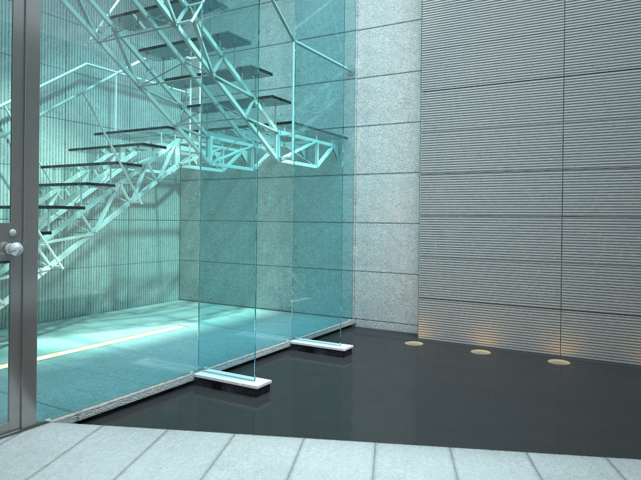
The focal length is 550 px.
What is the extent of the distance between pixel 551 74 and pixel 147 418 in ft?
10.6

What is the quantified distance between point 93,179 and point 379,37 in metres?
2.91

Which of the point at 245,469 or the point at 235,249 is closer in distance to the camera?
the point at 245,469

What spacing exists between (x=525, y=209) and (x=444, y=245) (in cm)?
63

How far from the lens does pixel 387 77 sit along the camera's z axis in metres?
4.51

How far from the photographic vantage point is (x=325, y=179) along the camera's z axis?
12.2 feet

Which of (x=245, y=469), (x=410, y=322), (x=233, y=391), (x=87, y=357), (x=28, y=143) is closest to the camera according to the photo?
(x=245, y=469)

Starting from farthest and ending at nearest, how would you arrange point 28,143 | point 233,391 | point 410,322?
point 410,322, point 233,391, point 28,143

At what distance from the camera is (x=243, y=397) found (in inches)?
108

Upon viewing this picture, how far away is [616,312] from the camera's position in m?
3.53

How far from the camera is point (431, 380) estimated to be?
3.10 m

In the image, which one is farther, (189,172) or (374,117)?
(374,117)

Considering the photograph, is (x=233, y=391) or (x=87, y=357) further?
(x=233, y=391)

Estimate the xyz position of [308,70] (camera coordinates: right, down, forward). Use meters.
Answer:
(-0.08, -1.02, 3.78)

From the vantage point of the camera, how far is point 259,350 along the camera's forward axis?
137 inches

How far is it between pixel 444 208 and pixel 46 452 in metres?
2.99

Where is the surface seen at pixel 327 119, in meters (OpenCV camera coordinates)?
(0.05, -0.68, 3.70)

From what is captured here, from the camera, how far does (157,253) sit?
2.75 m

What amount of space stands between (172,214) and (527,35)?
2.69 m

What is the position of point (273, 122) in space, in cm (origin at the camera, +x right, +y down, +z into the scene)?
(-31, -64, 361)

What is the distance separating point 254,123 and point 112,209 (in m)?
0.81

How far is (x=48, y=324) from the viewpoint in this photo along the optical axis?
2.25 meters

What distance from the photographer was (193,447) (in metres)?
2.01
